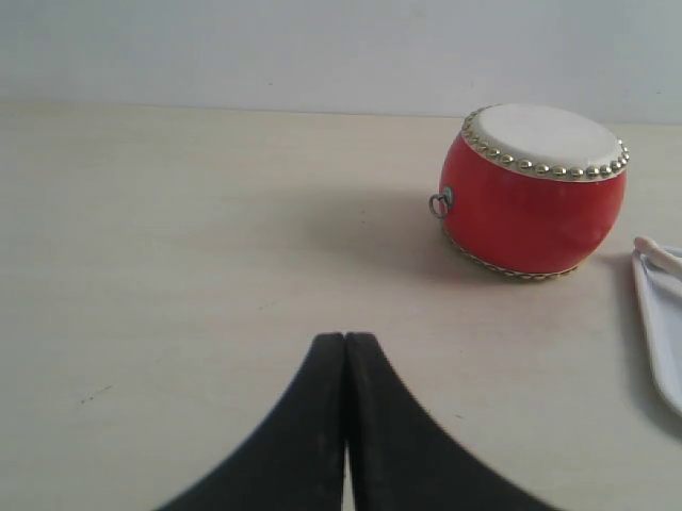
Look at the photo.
(1) As seen in the photo, which lies farther from the camera: pixel (322, 100) or pixel (77, 367)?
Solution: Pixel (322, 100).
(2) does the camera sit more than 80 centimeters from pixel (147, 379)
Return a boolean.
Solution: False
(3) Please report the distance between the lens and pixel (96, 243). Roughly is fine.
Solution: 42 centimeters.
(4) Estimate the camera's range to pixel (184, 54). Roughly is fine.
Solution: 61 centimeters.
